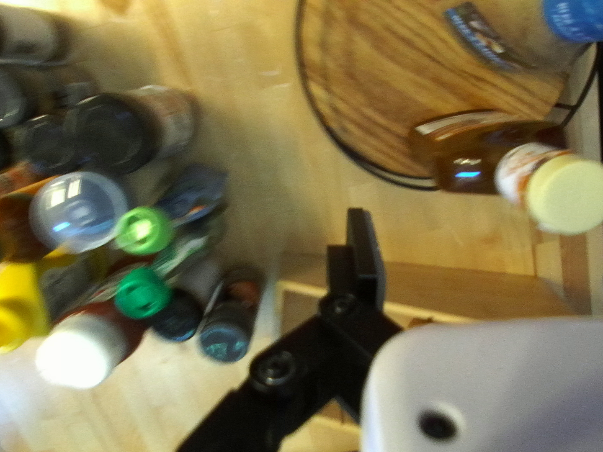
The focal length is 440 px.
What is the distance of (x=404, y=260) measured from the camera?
453 mm

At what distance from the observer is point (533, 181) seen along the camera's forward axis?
7.84 inches

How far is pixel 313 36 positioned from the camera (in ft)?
1.17

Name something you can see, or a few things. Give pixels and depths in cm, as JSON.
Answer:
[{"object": "brown bottle", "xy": [490, 155], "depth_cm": 24.8}]

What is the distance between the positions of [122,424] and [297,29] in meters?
0.49

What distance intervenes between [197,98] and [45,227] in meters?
0.17

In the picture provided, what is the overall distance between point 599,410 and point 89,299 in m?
0.39

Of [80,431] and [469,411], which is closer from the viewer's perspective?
[469,411]

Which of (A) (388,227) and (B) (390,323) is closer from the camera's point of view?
(B) (390,323)

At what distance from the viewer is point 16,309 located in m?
0.34

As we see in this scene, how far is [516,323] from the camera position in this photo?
0.09 meters

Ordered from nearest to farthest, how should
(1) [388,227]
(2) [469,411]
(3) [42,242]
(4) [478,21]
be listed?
1. (2) [469,411]
2. (4) [478,21]
3. (3) [42,242]
4. (1) [388,227]

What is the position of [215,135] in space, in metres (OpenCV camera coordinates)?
(-0.081, -0.085, 0.415)

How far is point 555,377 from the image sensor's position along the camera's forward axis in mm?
75

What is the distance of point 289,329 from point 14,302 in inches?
9.84

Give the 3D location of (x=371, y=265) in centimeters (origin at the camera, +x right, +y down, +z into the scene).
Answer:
(2.1, 1.2, 12.9)

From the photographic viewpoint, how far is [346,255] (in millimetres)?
145

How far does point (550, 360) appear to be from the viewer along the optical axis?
0.261 feet
